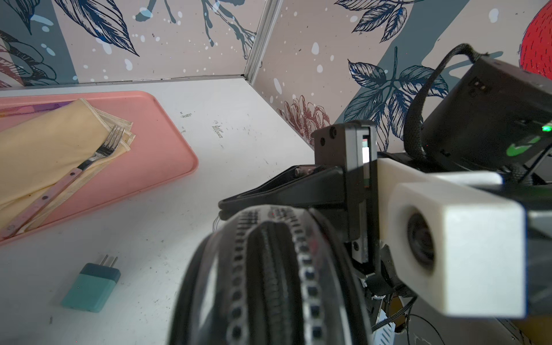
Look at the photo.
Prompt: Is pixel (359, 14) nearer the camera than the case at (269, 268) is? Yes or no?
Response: No.

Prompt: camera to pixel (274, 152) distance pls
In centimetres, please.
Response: 60.5

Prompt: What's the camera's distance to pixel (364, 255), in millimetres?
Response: 132

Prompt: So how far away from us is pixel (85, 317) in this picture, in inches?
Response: 9.6

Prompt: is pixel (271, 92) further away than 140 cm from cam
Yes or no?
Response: No.

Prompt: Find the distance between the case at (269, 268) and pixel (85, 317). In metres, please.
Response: 0.334

